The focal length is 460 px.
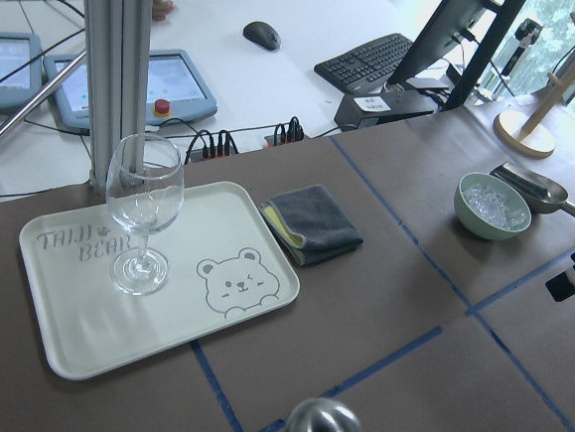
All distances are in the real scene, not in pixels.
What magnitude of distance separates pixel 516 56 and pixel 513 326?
87.8 cm

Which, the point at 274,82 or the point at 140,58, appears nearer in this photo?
the point at 140,58

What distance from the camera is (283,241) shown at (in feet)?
2.193

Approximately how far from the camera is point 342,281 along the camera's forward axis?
0.660 metres

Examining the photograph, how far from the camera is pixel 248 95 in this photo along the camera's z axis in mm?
1071

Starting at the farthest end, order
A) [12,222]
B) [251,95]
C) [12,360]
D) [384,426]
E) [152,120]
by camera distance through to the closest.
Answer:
1. [251,95]
2. [152,120]
3. [12,222]
4. [384,426]
5. [12,360]

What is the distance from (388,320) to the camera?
637 mm

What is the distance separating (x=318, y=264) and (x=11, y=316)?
0.385 metres

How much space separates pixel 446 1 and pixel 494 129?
1.133 feet

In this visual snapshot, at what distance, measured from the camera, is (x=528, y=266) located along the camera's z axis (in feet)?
2.582

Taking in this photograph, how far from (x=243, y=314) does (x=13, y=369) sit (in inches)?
9.92

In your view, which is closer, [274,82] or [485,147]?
[485,147]

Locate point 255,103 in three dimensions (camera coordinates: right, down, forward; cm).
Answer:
(-7.3, -25.7, 105.8)

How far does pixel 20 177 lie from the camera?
29.84 inches

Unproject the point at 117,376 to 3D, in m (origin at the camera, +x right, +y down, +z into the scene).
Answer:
(-0.181, 0.172, 0.494)

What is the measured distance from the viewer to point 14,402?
0.453 m

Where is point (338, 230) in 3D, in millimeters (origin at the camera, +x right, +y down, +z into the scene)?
(77, 23, 699)

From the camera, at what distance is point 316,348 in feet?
1.901

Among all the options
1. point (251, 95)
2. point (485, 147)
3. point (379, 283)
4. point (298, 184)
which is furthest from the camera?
point (251, 95)

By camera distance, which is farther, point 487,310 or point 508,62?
point 508,62

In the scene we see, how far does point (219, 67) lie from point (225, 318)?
73.5 centimetres

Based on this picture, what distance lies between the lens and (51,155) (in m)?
0.804

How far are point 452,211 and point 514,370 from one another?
29.8cm
